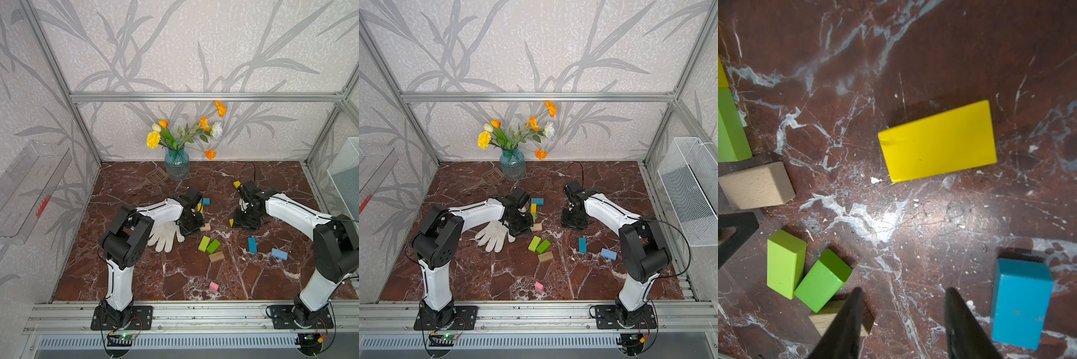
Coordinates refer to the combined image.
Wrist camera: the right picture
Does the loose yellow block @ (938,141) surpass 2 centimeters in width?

Yep

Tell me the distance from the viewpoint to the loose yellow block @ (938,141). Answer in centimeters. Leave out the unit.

10.9

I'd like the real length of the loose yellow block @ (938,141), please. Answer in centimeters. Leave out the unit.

6.0

